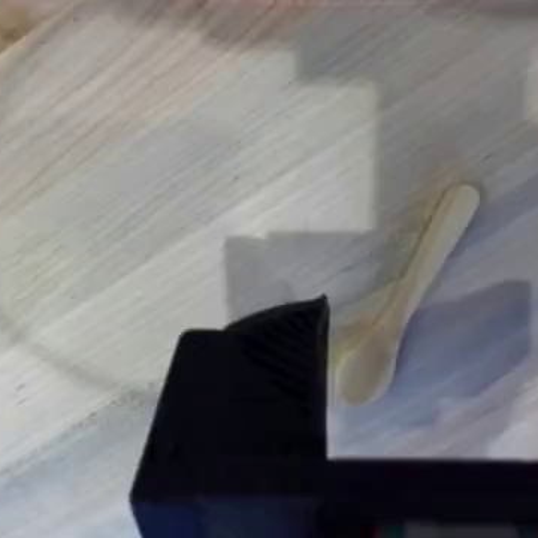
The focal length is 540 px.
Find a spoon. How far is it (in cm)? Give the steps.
Position in the image: (368, 360)
Endpoints: (349, 402), (457, 184)
Span in the image = sqrt((457 - 349)^2 + (402 - 184)^2) = 243 px
Physical span ≈ 10.9 cm
Depth = focal length * physical span / span in the image = 540 * 10.9 / 243 = 24.2 cm
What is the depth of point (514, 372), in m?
0.26
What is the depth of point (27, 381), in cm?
24.3
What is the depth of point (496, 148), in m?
0.22
